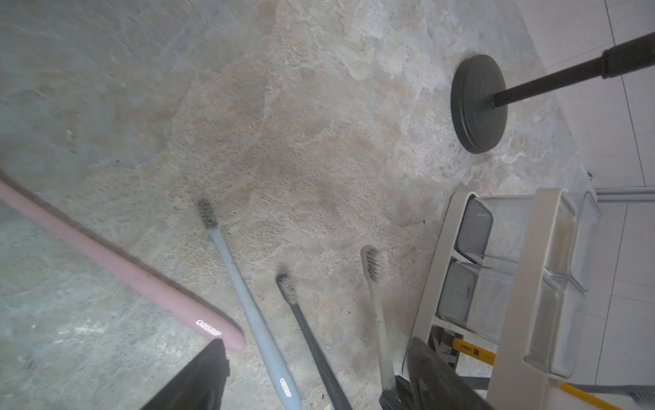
From the hand's current position, the grey toothbrush at column 274, row 362 is to the left.
The remaining forward travel before the fingers are even with the grey toothbrush at column 274, row 362 is five centimetres.
